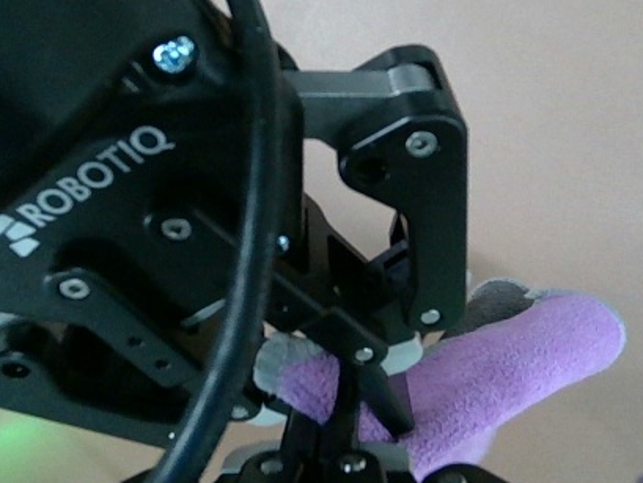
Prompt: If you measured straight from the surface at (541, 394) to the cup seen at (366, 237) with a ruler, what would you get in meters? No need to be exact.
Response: Cup not visible.

